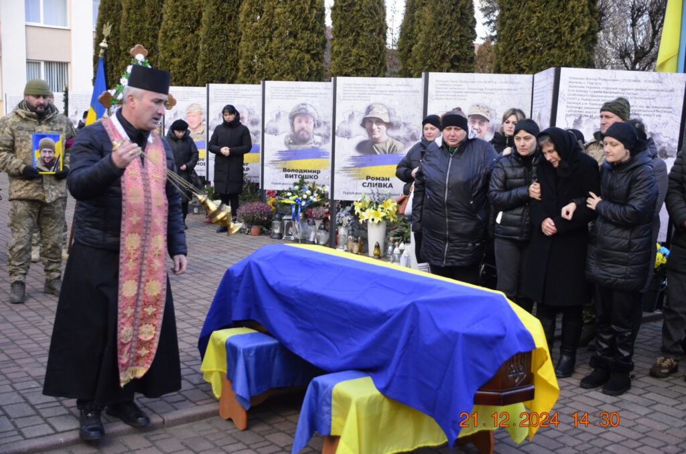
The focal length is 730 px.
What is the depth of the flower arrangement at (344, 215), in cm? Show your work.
Endpoints: (347, 205), (347, 227)
True span ≈ 32.3 cm
Apparent span = 227 - 205 = 22 px
Distance from the camera = focal length × true span / apparent span = 730 × 32.3 / 22 = 1071.8 cm
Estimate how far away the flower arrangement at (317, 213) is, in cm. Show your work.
Endpoints: (306, 212), (328, 212)
True span ≈ 33.5 cm
Apparent span = 328 - 306 = 22 px
Distance from the camera = focal length × true span / apparent span = 730 × 33.5 / 22 = 1111.6 cm
